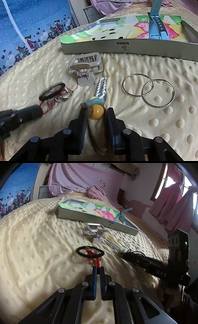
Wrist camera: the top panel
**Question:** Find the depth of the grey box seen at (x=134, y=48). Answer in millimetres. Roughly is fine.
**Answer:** 182 millimeters.

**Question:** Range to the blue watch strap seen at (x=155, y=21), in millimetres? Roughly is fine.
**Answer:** 160 millimeters.

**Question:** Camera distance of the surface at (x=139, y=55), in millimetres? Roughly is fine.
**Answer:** 187 millimeters.

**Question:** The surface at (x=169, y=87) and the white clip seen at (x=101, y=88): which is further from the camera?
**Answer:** The white clip seen at (x=101, y=88).

